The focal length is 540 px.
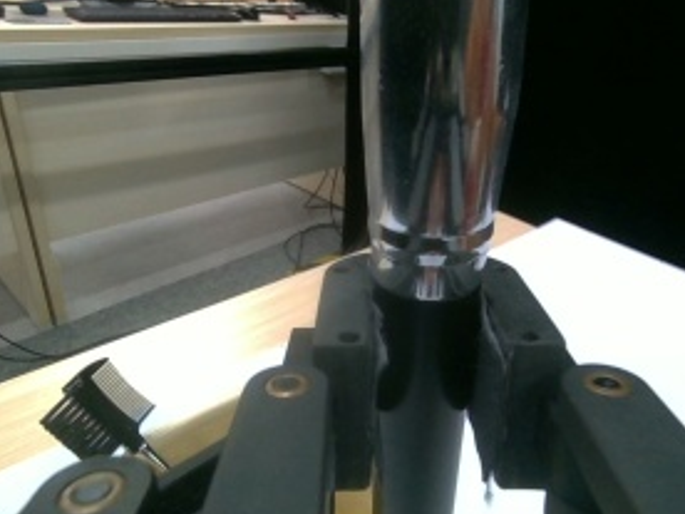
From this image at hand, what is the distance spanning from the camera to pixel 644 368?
0.396 metres

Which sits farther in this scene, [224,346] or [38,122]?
[38,122]

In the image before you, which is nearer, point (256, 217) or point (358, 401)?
point (358, 401)

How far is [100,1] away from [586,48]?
1269mm

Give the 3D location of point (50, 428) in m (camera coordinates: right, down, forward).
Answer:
(-0.082, 0.048, 0.154)

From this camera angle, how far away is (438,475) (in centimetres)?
9.8

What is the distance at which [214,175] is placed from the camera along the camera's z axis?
63.16 inches

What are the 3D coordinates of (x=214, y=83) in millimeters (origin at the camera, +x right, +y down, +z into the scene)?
(-344, -470, 1479)

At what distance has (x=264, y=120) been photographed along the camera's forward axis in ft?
5.425

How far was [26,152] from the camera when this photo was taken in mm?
1212

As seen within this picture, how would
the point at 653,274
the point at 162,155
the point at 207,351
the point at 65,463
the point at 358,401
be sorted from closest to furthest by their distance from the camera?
the point at 358,401 < the point at 65,463 < the point at 207,351 < the point at 653,274 < the point at 162,155

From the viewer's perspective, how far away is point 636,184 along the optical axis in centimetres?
103.3

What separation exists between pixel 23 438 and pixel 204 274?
1.437 m

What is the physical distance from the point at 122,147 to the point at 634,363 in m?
1.290

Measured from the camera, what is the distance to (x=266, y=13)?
1.718 metres

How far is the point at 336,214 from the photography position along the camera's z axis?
7.176ft

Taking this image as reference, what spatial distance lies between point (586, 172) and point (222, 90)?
974mm

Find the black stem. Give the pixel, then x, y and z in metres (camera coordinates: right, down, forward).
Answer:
(418, 403), at (0.013, 0.025, 0.091)
